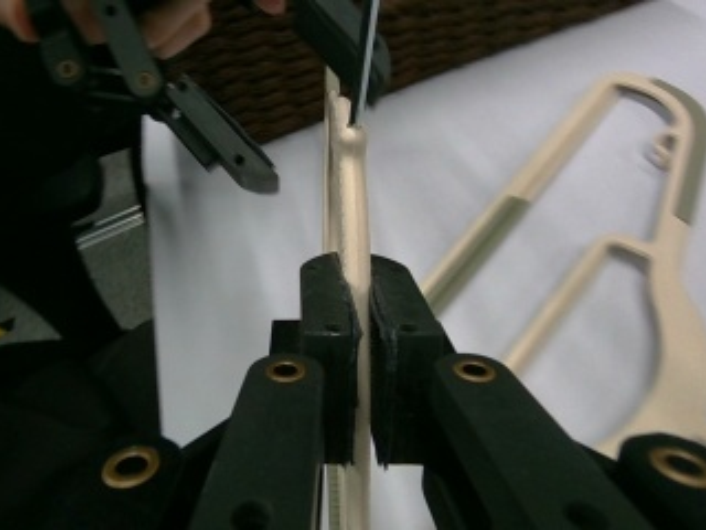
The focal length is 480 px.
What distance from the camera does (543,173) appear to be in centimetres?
30.3

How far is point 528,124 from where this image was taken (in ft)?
1.099

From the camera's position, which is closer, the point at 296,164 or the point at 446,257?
the point at 446,257

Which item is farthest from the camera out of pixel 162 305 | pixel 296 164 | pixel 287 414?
pixel 296 164

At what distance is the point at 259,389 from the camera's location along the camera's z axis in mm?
69

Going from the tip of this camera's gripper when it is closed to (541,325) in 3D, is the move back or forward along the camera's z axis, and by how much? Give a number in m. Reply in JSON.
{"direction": "forward", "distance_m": 0.131}

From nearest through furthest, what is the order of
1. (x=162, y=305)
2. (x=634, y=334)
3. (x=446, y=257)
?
(x=634, y=334) → (x=446, y=257) → (x=162, y=305)

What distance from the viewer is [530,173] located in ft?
0.995

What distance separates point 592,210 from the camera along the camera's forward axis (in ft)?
0.924

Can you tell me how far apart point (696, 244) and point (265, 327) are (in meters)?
0.228

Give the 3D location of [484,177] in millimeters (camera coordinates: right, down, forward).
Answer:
(82, -55, 313)

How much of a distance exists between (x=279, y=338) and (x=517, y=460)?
52mm

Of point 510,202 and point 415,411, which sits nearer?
point 415,411

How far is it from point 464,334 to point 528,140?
0.498 feet

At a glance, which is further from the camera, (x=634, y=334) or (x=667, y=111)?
(x=667, y=111)

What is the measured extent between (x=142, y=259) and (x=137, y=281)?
7.1 cm

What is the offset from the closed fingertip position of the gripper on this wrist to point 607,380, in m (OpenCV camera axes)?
(0.114, 0.045, 0.111)

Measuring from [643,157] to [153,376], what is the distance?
0.375 m

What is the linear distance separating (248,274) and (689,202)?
250 mm

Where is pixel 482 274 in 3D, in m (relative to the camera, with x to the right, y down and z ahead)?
(0.069, 0.005, 0.269)

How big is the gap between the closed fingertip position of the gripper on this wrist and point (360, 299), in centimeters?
1.5

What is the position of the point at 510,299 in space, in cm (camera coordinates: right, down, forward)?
(8.1, 1.8, 25.8)

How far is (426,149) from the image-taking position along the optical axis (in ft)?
1.118

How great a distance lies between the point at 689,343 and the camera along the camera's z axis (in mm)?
226

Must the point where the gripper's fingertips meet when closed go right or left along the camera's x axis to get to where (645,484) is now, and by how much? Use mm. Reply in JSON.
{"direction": "right", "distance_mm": 35}

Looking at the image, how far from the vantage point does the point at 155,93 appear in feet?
0.426

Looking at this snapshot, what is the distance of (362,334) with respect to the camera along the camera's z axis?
0.093 m
